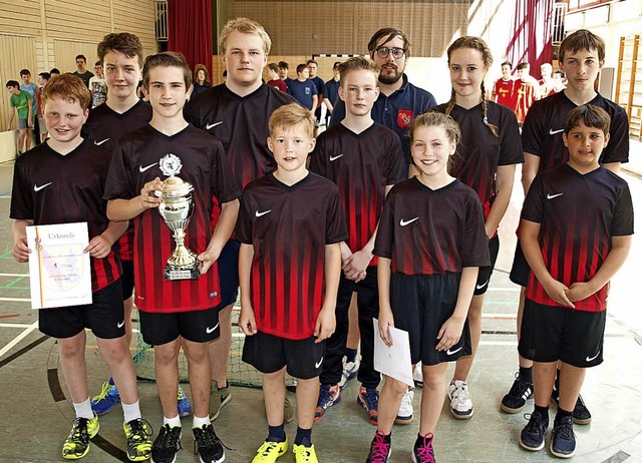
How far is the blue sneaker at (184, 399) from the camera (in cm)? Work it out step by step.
Edge pixels: (179, 385), (182, 417)
Real size parallel to the image plane ≈ 19.2 cm
Size in pixels = √((182 - 179)² + (417 - 385)²) = 32 px
Focal length ≈ 610 px
Distance = focal length · real size / size in pixels = 610 · 19.2 / 32 = 366.0 cm
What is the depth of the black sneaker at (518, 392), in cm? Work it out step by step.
Edge pixels: (530, 376), (508, 413)
Real size parallel to the image plane ≈ 25.8 cm
Size in pixels = √((530 - 508)² + (413 - 376)²) = 43 px
Distance = focal length · real size / size in pixels = 610 · 25.8 / 43 = 366.0 cm
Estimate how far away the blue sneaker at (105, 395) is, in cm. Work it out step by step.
Edge pixels: (116, 387), (93, 411)
Real size parallel to the image plane ≈ 20.1 cm
Size in pixels = √((116 - 93)² + (411 - 387)²) = 33 px
Distance = focal length · real size / size in pixels = 610 · 20.1 / 33 = 371.5 cm
